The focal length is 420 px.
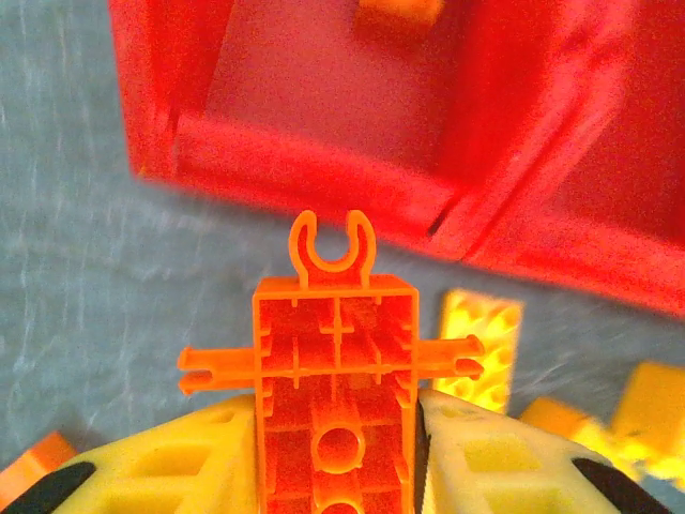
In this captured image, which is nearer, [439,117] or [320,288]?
[320,288]

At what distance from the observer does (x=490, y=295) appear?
0.188m

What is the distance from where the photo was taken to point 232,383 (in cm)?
7.9

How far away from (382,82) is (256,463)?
0.157m

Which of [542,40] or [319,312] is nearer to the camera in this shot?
[319,312]

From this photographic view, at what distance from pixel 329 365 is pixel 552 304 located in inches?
5.95

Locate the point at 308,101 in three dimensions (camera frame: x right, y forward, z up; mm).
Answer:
(-12, 175, 65)

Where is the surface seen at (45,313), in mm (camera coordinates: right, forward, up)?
(-110, 158, -21)

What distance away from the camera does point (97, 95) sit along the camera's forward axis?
0.540 ft

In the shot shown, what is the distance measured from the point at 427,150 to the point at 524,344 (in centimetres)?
9.7

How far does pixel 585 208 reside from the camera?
0.641 ft

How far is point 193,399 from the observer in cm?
16.5

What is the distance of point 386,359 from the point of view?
8.2 centimetres

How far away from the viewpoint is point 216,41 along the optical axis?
0.164 metres

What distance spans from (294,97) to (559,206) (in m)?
0.129

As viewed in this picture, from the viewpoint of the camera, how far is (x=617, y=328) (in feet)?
0.647

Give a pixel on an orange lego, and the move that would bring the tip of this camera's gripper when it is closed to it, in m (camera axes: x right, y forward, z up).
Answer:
[335, 364], offset (-0.002, -0.015, 0.015)

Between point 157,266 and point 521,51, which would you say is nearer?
point 521,51
